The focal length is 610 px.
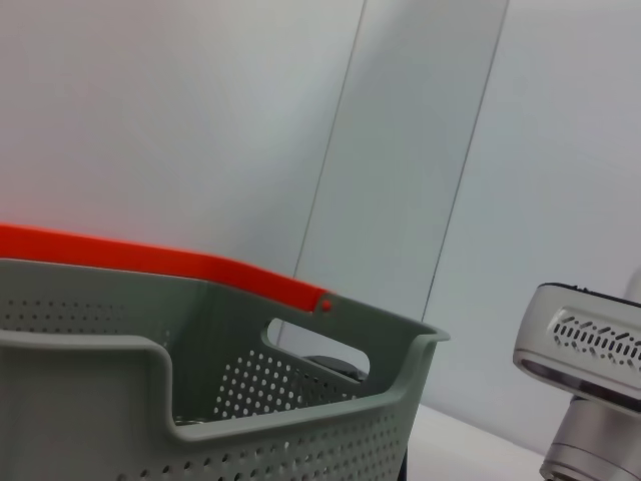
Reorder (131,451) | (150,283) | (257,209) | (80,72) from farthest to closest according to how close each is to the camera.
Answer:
(257,209) > (150,283) > (80,72) > (131,451)

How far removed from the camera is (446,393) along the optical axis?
0.984m

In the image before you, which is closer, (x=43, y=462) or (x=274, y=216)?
(x=43, y=462)

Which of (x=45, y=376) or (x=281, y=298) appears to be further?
(x=281, y=298)

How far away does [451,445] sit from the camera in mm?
832

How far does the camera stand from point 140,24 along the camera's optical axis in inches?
18.72

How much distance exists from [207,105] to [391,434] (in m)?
0.325

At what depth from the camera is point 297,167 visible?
2.179 feet

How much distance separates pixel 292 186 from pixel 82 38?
0.278 metres

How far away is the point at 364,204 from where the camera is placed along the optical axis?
0.783m

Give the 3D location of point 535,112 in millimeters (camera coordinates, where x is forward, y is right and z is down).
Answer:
(925, 333, -199)

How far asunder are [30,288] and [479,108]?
2.456 feet

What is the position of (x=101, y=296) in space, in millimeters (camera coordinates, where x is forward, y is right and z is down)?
(482, -167, 40)

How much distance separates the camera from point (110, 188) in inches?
19.34

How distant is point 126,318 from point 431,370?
0.623 m

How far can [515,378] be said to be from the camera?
92.6 centimetres

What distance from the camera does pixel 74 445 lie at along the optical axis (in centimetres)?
20.2
